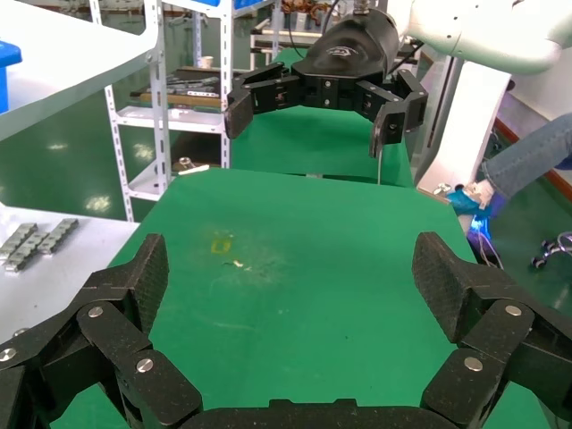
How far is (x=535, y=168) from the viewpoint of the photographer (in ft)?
6.087

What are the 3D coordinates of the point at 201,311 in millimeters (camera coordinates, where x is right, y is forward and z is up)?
(-117, 526, -133)

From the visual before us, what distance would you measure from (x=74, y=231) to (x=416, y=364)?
72.9 cm

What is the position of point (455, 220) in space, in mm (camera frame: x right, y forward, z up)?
(332, 787, -12)

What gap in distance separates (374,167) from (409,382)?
1020 mm

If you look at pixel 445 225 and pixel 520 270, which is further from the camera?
pixel 520 270

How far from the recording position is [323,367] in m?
0.471

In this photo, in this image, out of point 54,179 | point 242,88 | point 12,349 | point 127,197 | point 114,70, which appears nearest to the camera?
point 12,349

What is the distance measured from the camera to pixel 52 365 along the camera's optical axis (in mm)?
93

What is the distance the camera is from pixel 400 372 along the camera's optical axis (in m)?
0.479

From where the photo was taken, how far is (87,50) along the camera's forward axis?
0.595 metres

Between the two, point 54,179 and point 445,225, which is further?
point 54,179

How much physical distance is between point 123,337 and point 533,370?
4.17 inches

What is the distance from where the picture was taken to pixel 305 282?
1.955 feet

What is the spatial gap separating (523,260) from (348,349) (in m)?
2.033

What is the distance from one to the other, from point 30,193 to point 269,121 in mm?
1628

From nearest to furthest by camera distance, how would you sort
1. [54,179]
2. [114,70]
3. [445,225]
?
1. [114,70]
2. [445,225]
3. [54,179]

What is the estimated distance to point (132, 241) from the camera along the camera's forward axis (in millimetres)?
639

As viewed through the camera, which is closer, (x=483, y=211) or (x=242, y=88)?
(x=242, y=88)

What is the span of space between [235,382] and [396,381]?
0.191 meters

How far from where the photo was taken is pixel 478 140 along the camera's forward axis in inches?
70.46

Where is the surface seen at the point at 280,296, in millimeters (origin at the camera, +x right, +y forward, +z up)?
(-10, 566, -119)

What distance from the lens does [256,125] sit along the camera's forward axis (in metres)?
1.351
